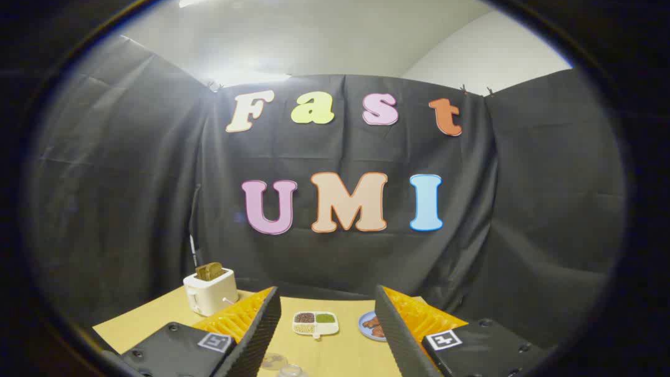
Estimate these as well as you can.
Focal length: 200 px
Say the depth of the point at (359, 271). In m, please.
0.865 metres.
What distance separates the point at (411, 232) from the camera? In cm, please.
85.5 centimetres.
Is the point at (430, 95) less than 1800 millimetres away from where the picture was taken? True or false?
True.
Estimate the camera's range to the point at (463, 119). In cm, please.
94.1 centimetres.
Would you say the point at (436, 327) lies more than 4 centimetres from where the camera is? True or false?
True.
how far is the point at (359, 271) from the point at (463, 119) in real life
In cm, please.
110.2 centimetres.
